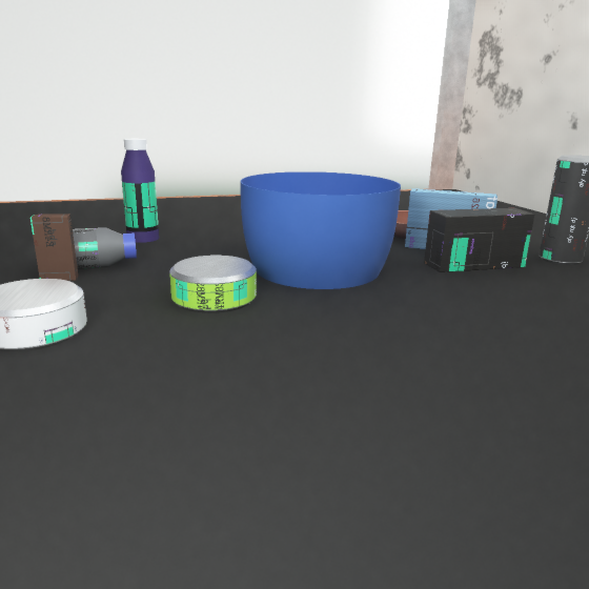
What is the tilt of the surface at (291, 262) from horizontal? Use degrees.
77
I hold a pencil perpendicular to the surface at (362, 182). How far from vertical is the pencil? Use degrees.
90
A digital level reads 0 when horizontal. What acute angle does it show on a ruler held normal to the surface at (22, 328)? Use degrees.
0
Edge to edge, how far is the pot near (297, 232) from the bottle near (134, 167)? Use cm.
16
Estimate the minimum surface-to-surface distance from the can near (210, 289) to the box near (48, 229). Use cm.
12
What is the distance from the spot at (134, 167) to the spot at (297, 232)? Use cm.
30
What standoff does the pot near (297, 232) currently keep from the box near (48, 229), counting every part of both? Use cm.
18
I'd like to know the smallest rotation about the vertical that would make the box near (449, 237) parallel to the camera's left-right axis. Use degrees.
14
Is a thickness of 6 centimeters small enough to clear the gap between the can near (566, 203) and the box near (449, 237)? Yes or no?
No.
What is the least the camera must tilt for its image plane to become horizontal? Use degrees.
70
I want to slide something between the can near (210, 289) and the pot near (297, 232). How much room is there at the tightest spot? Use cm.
3
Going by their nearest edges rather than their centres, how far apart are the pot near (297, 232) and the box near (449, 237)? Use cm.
5
